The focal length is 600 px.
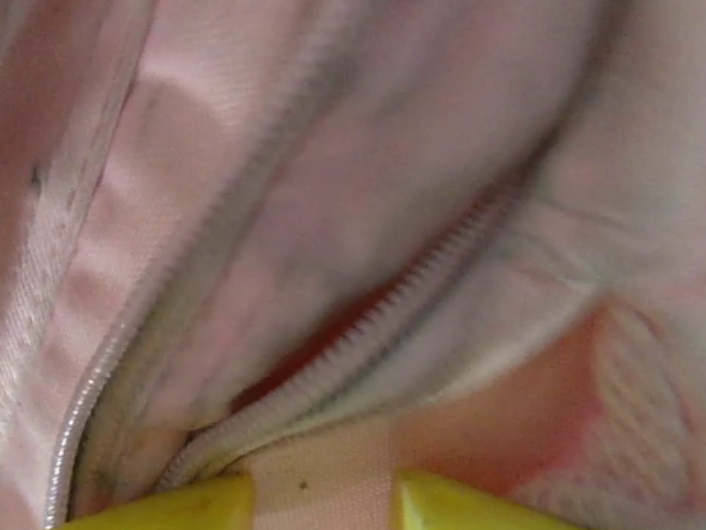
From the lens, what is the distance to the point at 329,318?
8.1 centimetres

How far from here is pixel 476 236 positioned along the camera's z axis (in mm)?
80

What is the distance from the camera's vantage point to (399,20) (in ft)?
0.241

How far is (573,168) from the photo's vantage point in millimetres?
77

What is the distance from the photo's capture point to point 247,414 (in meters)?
0.083

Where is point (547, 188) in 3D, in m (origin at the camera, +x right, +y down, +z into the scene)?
(0.025, -0.010, 0.078)

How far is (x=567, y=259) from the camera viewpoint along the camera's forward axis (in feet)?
0.259

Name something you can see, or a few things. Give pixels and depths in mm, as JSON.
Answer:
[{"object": "pink webbing strip", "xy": [323, 506], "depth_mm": 91}, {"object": "zipper", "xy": [287, 379], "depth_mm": 84}]

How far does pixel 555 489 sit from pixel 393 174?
0.049 metres

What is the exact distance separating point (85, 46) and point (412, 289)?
6.0 cm

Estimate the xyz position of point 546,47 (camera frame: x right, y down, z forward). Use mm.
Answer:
(23, -26, 74)

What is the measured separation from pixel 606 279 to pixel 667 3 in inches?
1.33

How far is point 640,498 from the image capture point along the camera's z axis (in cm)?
8.0

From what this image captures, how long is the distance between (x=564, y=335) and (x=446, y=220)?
2.3 cm

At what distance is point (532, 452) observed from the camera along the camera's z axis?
0.086 m
